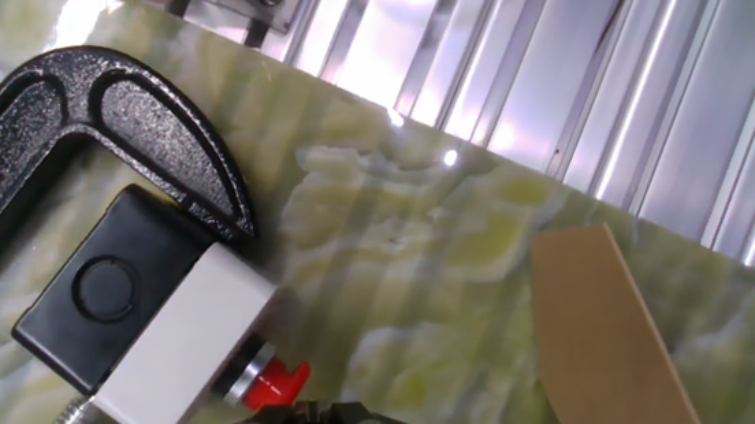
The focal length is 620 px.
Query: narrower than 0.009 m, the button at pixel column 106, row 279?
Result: No
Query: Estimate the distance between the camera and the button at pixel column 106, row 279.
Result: About 0.224 m.
